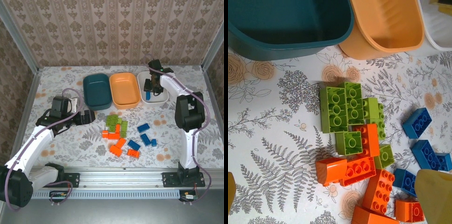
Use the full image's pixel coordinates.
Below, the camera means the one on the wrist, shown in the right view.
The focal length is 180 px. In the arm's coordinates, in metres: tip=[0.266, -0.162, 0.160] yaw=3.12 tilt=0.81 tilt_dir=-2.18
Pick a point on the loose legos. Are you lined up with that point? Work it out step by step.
Loose legos: pixel (357, 140)
Going straight down, the gripper lands at: (263, 162)
Gap right in the image ≈ 0.130 m
Gap up in the image ≈ 0.027 m
Image right, in the arm's axes = (cos(yaw), sin(yaw)) = (cos(3.12), sin(3.12)) = (-1.000, 0.022)
Image up, in the arm's axes = (-sin(yaw), cos(yaw)) = (-0.022, -1.000)
Move = gap right · image right + gap up · image up = 0.130 · (-1.000, 0.022) + 0.027 · (-0.022, -1.000) = (-0.131, -0.024) m
Target = tip + move = (0.266, -0.162) + (-0.131, -0.024) = (0.135, -0.186) m
Distance to move = √((-0.131)² + (-0.024)²) = 0.133 m
Lined up (within 0.02 m)? 0.133 ≥ 0.02, so no
